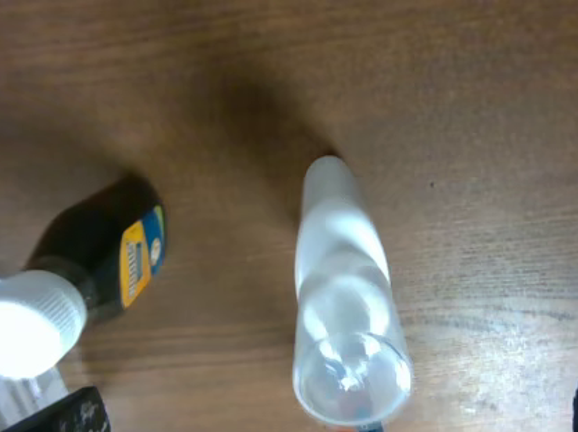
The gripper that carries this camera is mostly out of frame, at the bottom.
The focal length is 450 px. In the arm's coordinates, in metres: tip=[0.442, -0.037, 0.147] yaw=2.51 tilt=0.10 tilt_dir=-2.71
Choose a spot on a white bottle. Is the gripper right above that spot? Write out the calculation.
White bottle: pixel (351, 369)
Spot straight below the gripper: (317, 347)
Error right in the picture: about 0.009 m
Error up in the picture: about -0.006 m
Picture right, in the arm's axes = (cos(yaw), sin(yaw)) = (cos(2.51), sin(2.51)) = (-0.807, 0.590)
Picture up, in the arm's axes = (-sin(yaw), cos(yaw)) = (-0.590, -0.807)
Move = error right * picture right + error up * picture up = 0.009 * (-0.807, 0.590) + (-0.006) * (-0.590, -0.807) = (-0.004, 0.010) m
Goal = tip + move = (0.442, -0.037) + (-0.004, 0.010) = (0.438, -0.027) m
Distance to move = sqrt((-0.004)^2 + 0.010^2) = 0.011 m
Lined up (within 0.02 m)? 0.011 < 0.02, so yes
